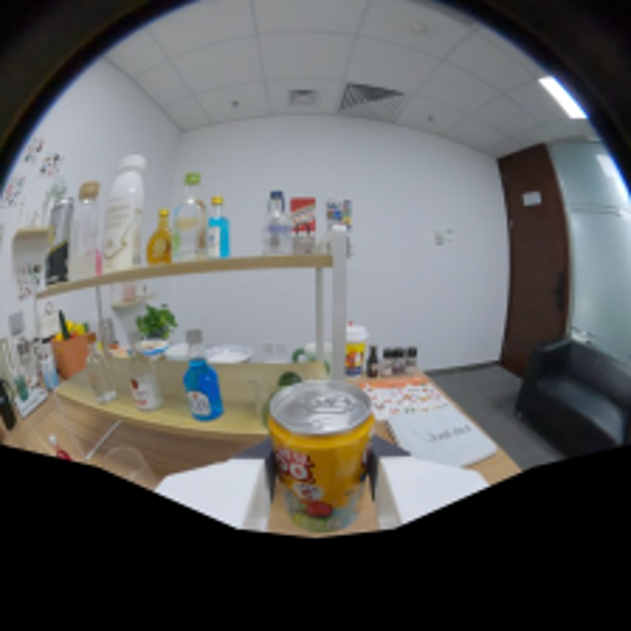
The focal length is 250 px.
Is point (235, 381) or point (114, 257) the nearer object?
point (114, 257)

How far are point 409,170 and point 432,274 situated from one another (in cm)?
102.3

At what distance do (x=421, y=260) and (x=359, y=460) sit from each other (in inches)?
88.74

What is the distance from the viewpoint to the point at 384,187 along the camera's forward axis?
190.6cm

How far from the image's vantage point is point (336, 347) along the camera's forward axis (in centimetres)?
20.3

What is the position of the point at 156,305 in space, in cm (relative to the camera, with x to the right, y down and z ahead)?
(-131.6, -9.6, 172.8)

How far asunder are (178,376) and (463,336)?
8.517 feet

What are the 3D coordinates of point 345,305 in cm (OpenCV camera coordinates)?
(2.4, -0.9, 19.9)

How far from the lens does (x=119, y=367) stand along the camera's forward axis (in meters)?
0.35

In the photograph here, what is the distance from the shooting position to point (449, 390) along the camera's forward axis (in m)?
1.98

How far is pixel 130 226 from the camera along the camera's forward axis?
20.1 centimetres

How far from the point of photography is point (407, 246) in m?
2.02

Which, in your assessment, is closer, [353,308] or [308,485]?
[308,485]

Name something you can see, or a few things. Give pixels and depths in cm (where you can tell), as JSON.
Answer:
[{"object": "two-tier wooden shelf", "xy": [212, 266], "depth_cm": 18.7}, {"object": "tall white bottle", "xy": [125, 212], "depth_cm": 18.9}, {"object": "brown door", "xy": [533, 260]}, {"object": "dark chair", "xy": [576, 409]}, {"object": "potted plant", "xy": [156, 325], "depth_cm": 130.4}, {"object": "blue bottle", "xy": [204, 390], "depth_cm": 22.8}]

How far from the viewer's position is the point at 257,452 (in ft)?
0.33

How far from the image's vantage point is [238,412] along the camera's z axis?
0.855ft

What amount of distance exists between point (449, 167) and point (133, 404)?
282.6cm

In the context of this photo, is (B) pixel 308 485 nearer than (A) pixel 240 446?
Yes
